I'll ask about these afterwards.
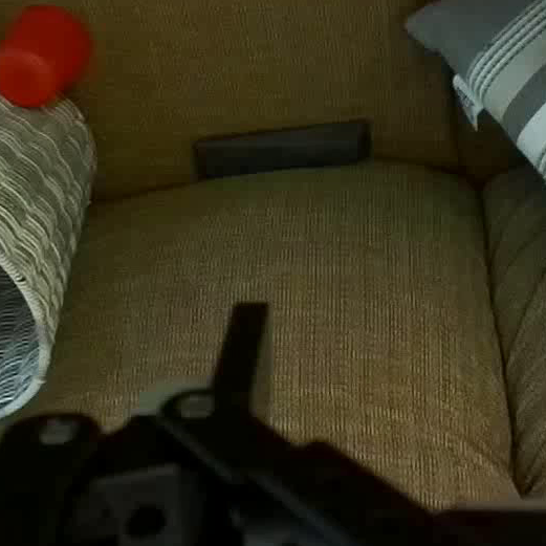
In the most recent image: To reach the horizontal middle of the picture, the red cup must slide right.
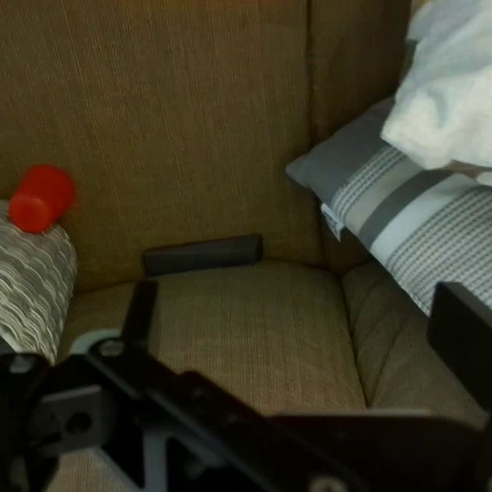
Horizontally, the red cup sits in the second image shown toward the left.
